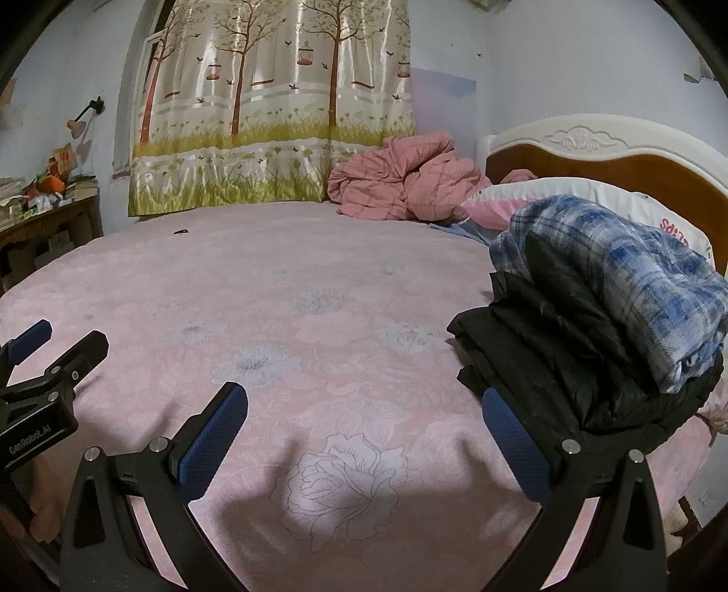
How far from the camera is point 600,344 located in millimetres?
126

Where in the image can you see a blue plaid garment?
[628,273]

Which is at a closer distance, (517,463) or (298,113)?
(517,463)

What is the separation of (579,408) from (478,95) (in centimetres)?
179.9

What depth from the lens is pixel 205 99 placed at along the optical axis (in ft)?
3.27

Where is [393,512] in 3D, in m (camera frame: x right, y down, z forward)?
(0.017, 0.117, 0.125)

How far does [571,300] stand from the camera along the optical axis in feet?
0.50

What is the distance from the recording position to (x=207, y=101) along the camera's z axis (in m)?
1.01

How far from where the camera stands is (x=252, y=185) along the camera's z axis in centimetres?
128.5

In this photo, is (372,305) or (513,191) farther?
(513,191)

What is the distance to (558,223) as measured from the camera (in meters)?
0.18

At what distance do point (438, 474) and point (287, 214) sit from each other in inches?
40.51

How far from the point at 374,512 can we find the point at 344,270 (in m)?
0.42

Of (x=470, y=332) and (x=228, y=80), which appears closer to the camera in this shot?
(x=470, y=332)

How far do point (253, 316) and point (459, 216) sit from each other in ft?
2.50

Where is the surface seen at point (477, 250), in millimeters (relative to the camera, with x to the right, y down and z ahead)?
(299, -141, 684)

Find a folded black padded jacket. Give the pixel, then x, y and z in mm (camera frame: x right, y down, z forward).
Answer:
[560,346], at (133, 28, 153)

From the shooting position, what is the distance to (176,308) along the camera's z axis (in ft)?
1.12

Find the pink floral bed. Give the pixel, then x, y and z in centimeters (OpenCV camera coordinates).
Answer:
(296, 282), at (-10.9, -3.5, 44.6)

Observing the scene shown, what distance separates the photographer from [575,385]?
126 millimetres
